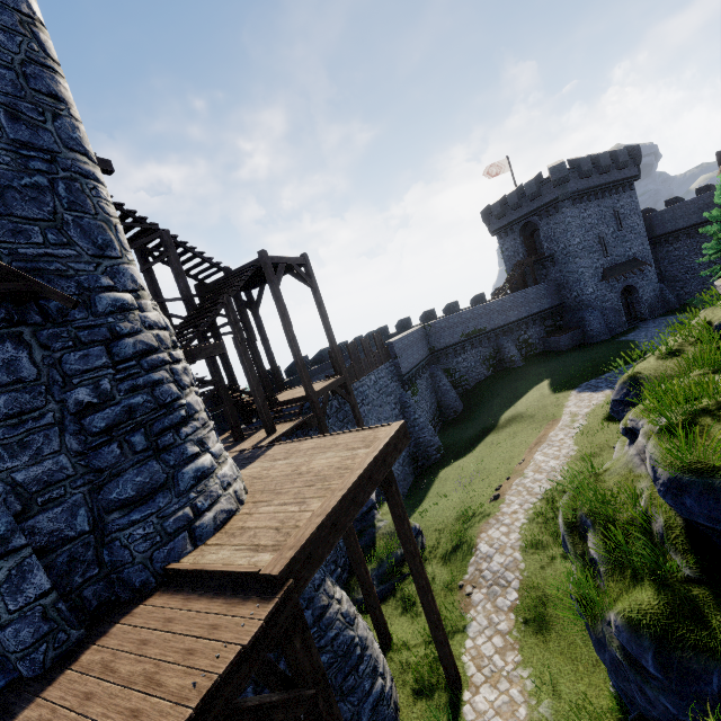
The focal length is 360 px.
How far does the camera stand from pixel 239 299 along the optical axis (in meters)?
15.2

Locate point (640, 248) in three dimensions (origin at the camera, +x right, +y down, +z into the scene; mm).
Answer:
(28854, -11553, 37156)

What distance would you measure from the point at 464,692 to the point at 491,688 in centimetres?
61

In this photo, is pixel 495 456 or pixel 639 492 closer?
pixel 639 492

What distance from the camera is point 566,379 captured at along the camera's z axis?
2638 cm

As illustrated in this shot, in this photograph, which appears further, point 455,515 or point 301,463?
point 455,515

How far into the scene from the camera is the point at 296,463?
8.48 meters

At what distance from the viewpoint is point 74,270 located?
5.94 meters

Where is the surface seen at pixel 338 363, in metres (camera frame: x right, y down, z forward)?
(-1.05, 0.13, 17.19)

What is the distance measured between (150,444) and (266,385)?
9330 mm

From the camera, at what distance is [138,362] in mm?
6316

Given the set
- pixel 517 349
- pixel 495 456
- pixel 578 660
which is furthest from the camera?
pixel 517 349

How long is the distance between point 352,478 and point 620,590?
15.4ft

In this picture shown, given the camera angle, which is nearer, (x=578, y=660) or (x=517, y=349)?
(x=578, y=660)

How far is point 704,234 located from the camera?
120ft

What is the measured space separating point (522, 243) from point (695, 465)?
40.4 m

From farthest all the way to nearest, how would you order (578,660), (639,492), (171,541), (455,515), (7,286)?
(455,515)
(578,660)
(639,492)
(171,541)
(7,286)

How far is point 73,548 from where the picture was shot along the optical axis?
5.07m

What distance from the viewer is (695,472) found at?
500 cm

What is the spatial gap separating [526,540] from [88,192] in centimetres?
1439

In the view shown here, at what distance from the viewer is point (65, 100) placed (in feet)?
21.3

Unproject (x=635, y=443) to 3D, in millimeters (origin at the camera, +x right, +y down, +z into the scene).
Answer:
(5817, 1749, 7613)

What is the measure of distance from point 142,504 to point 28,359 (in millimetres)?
2702
